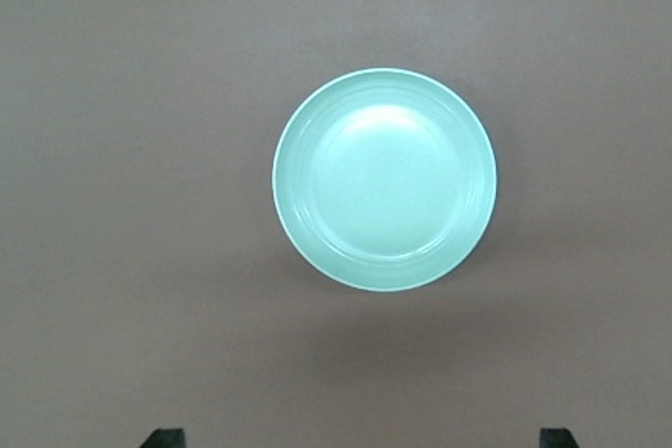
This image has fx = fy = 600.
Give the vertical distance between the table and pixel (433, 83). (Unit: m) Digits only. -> 0.026
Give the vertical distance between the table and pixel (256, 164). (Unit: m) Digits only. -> 0.000
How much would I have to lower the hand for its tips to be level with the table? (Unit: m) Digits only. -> 0.399
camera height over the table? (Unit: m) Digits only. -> 0.552
